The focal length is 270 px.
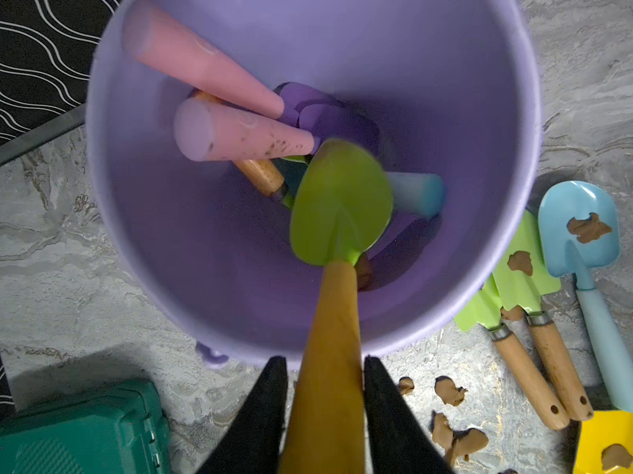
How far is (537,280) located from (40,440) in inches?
20.72

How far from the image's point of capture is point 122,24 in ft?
0.408

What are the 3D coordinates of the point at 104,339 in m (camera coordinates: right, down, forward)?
(-0.255, 0.115, 0.339)

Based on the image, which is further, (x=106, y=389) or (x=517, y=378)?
(x=106, y=389)

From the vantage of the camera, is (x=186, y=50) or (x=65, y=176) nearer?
(x=186, y=50)

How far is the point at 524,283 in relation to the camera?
0.860 feet

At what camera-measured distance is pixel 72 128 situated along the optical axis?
1.144ft

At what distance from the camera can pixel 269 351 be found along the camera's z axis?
0.122m

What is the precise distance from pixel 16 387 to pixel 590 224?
0.683m

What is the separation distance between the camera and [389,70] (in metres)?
0.180

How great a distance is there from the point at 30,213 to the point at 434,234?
0.474 meters

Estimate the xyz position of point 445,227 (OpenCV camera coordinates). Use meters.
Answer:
(0.068, -0.005, 0.136)

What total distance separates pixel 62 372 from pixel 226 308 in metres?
0.359

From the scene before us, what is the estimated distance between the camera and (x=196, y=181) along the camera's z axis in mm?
181

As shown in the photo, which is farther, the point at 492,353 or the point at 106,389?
the point at 106,389

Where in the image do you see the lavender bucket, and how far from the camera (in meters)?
(467, 123), 0.137 meters

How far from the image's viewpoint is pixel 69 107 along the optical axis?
1.175 ft

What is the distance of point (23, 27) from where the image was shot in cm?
25.7

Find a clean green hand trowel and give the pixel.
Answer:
(340, 205)
